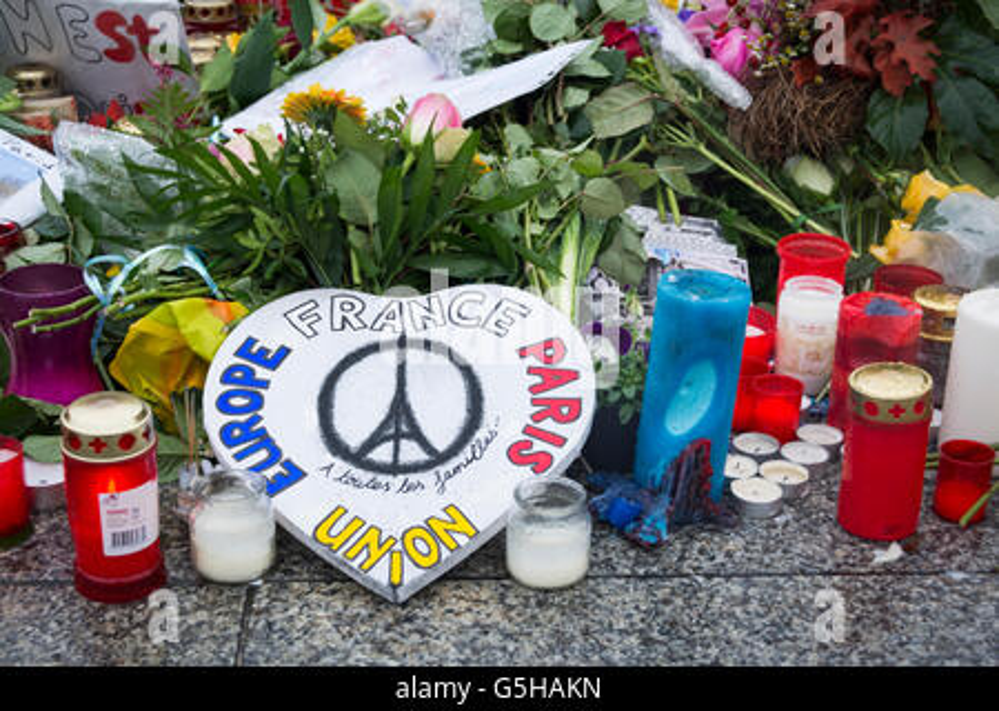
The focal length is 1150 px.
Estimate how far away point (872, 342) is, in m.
2.11
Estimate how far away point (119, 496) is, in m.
1.67
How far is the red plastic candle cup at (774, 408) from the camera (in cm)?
215.6
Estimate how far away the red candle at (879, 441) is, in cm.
183.8
